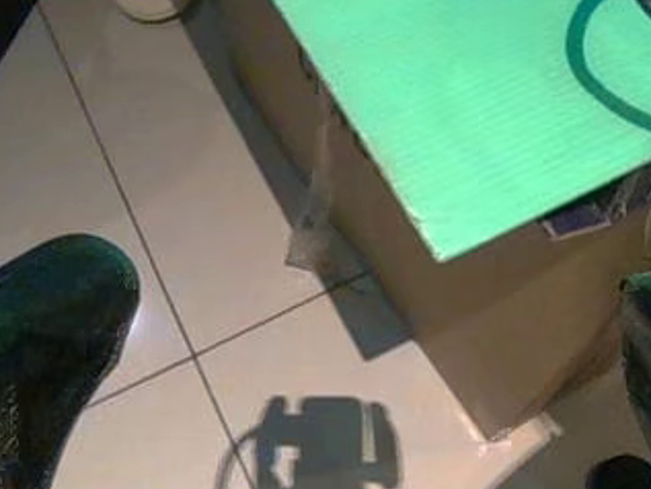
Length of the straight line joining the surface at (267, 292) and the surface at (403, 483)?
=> ~228 mm.
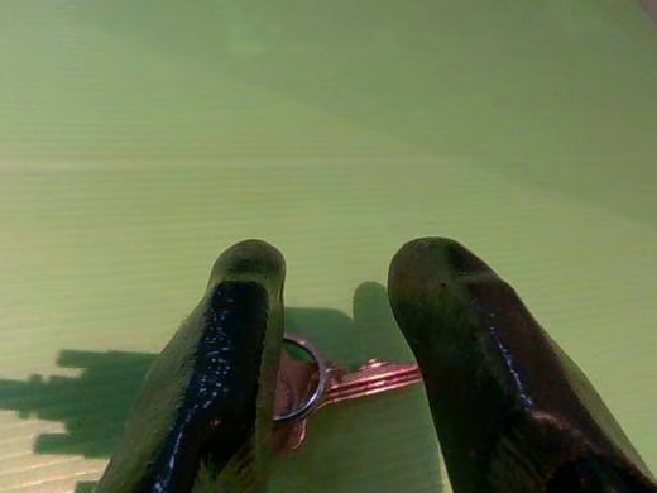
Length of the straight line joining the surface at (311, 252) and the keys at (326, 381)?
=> ~41 mm.
